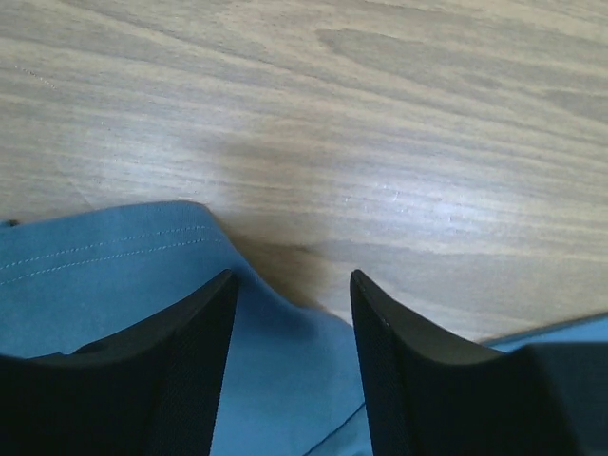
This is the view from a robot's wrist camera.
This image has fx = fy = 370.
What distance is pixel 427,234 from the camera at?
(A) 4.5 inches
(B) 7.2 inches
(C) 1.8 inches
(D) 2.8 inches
B
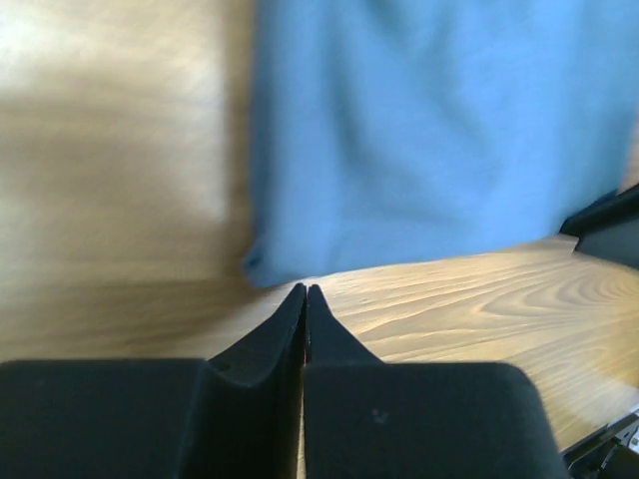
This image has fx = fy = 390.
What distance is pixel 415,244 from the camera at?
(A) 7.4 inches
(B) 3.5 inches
A
